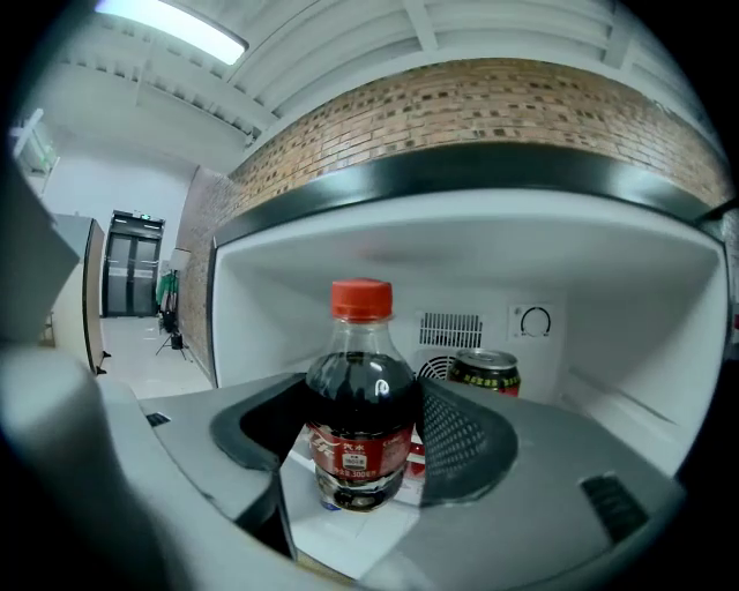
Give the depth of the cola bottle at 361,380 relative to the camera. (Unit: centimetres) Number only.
8.5
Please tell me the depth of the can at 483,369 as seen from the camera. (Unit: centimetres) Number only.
11.4
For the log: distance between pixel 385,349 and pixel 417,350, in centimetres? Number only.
18.5
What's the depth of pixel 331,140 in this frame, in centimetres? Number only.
75.8
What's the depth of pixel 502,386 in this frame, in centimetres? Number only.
10.2
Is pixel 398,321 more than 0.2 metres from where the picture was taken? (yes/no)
Yes
